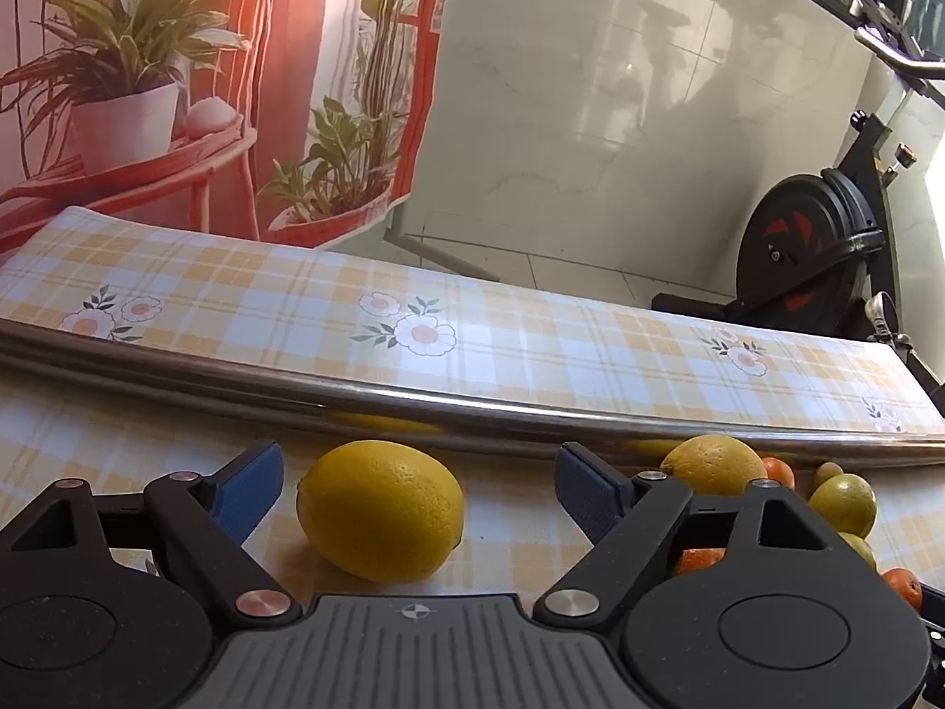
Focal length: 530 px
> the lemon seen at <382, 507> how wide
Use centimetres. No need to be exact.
6 centimetres
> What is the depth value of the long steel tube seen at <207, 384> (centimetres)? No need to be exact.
23 centimetres
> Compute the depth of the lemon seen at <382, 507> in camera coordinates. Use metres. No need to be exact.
0.17 metres
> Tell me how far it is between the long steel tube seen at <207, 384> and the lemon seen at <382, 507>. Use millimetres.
112 millimetres
